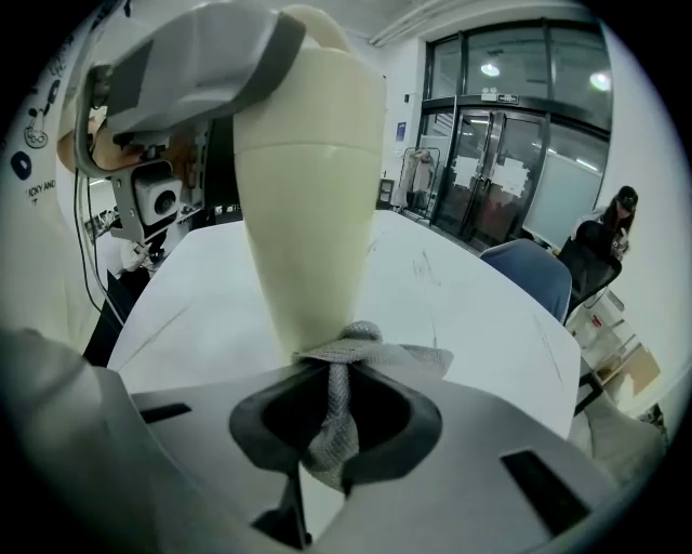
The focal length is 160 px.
Prompt: Between the surface at (448, 268) and the surface at (247, 304), which is at greater depth? Tell me briefly.
Response: The surface at (448, 268) sits farther back.

Prompt: By how much does the camera's distance to the surface at (378, 266) exceed its distance to the surface at (396, 304)? Tell me briefly.
Response: Approximately 7.2 centimetres.

Prompt: Find the distance between the surface at (447, 190) and the camera. Tell me briefly.
Response: Approximately 272.4 centimetres.

Prompt: how far away is the surface at (220, 322) from the camera in this shot
Tell me briefly.
Response: Approximately 15.8 centimetres.

